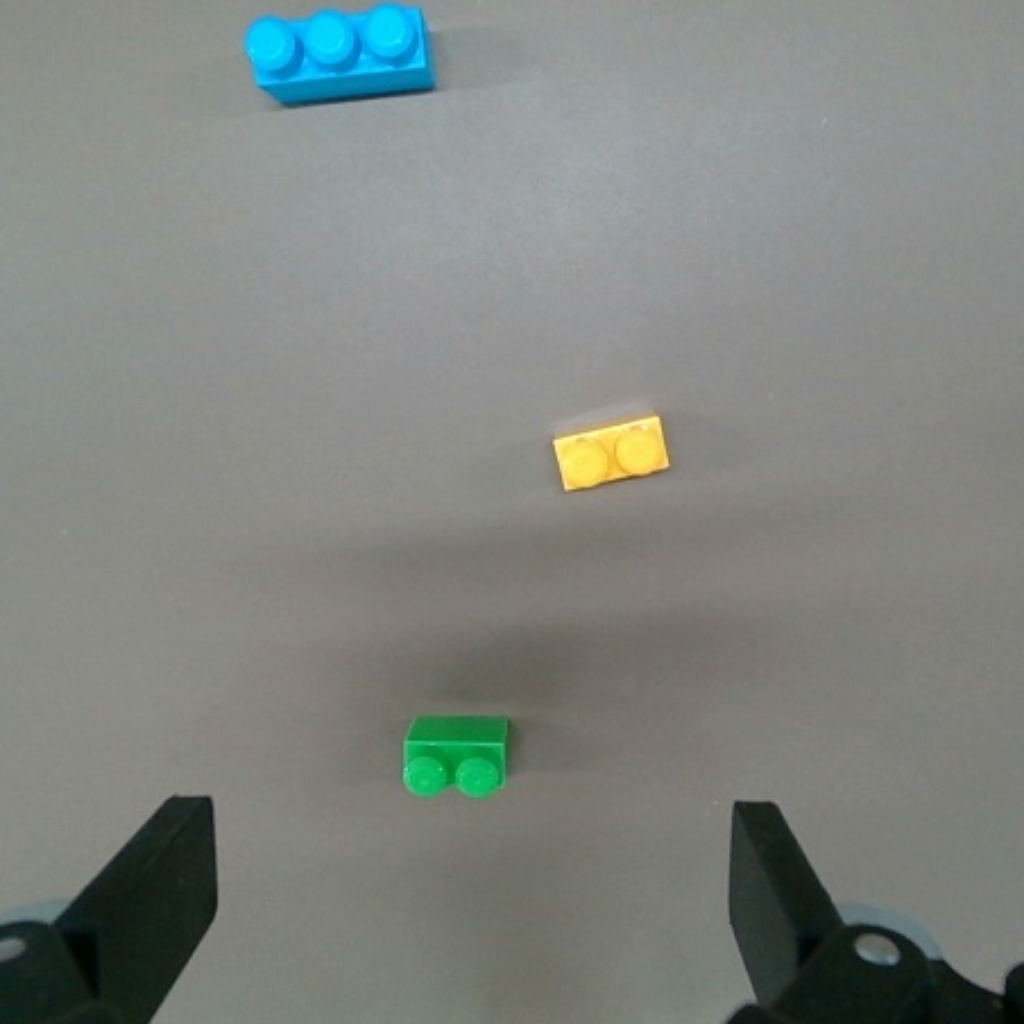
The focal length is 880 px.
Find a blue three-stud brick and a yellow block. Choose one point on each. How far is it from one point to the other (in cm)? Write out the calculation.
Blue three-stud brick: at (331, 55), depth: about 46.0 cm
Yellow block: at (619, 451), depth: about 49.5 cm
Difference in the image plane: about 25.9 cm
Depth difference = 49.5 - 46.0 = 3.5 cm
Total distance = sqrt(difference in the image plane^2 + depth difference^2) = sqrt(25.9^2 + 3.5^2) = 26.1 cm
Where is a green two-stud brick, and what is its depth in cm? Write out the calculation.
Pixel: (451, 751)
Edges: (404, 756), (506, 756)
Size in the image = 506 - 404 = 102 px
True size: about 6.2 cm
Depth = focal length * true size / size in the image = 880 * 6.2 / 102 = 53.5 cm
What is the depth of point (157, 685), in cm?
57.6
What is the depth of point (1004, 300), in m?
0.52
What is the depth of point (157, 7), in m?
0.50
